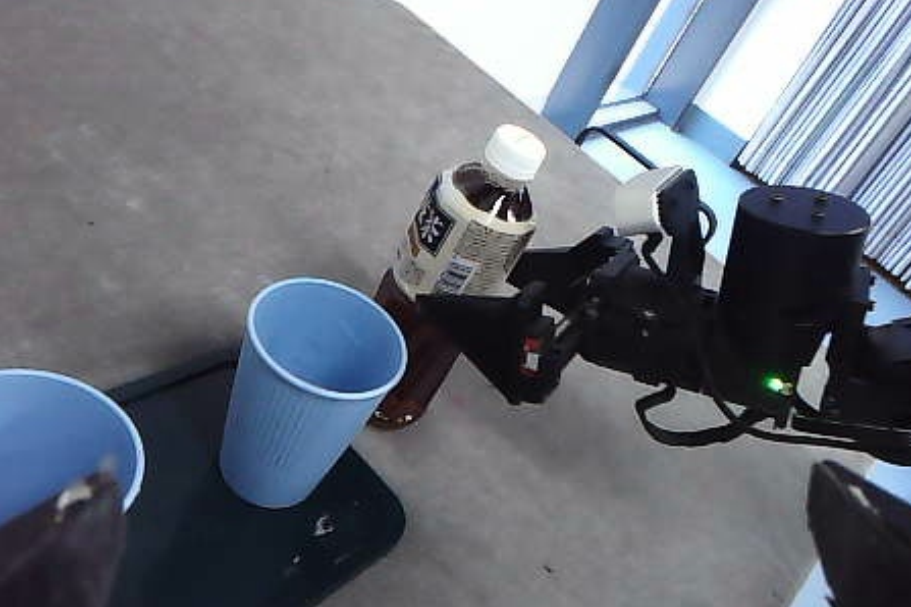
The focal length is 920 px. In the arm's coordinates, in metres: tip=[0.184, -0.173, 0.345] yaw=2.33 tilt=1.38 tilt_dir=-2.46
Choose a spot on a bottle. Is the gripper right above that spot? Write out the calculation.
Bottle: at (457, 253)
Where the gripper would land: below the image
Error right in the image: about 0.059 m
Error up in the image: about 0.355 m
Image right, in the arm's axes = (cos(yaw), sin(yaw)) = (cos(2.33), sin(2.33)) = (-0.688, 0.725)
Image up, in the arm's axes = (-sin(yaw), cos(yaw)) = (-0.725, -0.688)
Move = error right * image right + error up * image up = 0.059 * (-0.688, 0.725) + 0.355 * (-0.725, -0.688) = (-0.298, -0.201) m
Goal = tip + move = (0.184, -0.173) + (-0.298, -0.201) = (-0.114, -0.374) m
Length of the move = sqrt((-0.298)^2 + (-0.201)^2) = 0.359 m
Lined up (within 0.02 m)? 0.359 >= 0.02, so no
